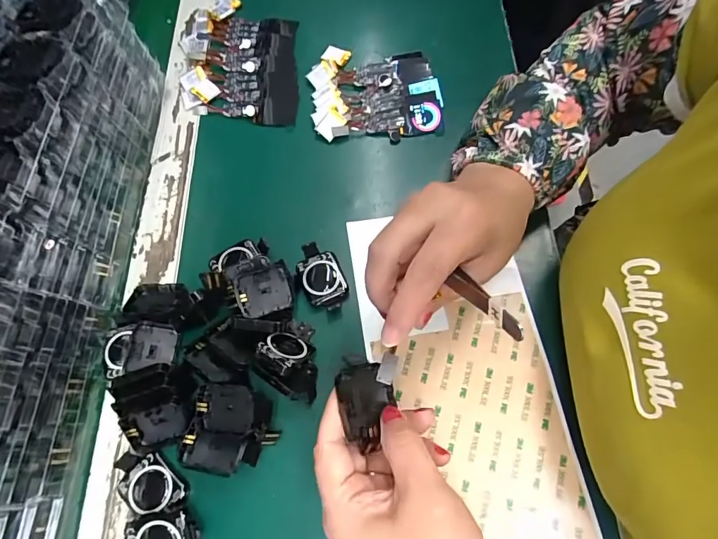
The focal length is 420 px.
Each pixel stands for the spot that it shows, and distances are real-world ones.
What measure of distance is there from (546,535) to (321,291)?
0.697ft

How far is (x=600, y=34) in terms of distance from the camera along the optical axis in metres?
0.31

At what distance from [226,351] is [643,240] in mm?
274

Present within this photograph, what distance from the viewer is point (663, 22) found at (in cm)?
26.4

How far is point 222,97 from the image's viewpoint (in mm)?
399

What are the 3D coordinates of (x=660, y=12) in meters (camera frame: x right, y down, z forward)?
(0.196, -0.167, 0.271)

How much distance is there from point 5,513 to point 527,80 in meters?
0.43

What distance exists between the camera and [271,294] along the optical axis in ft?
1.02

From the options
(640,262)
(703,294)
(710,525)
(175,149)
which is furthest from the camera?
(175,149)

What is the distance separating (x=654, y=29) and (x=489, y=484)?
31.0 centimetres

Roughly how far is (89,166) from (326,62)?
22.8 cm

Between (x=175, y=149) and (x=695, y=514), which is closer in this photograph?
(x=695, y=514)

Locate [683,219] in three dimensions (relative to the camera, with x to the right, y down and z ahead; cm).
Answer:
(16.8, -2.6, 21.7)

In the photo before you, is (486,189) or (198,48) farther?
(198,48)

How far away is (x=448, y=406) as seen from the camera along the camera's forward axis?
28.6 cm

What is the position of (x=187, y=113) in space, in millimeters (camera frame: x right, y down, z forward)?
(-162, -148, 395)

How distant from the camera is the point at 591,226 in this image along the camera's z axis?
0.27 meters

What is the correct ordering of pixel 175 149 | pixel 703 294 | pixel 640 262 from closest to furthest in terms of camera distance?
pixel 703 294, pixel 640 262, pixel 175 149

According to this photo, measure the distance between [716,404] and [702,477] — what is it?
0.108 feet

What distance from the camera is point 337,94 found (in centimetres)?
38.1

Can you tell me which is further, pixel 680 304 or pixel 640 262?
pixel 640 262

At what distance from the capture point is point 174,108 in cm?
40.0

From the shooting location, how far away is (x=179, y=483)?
275 millimetres
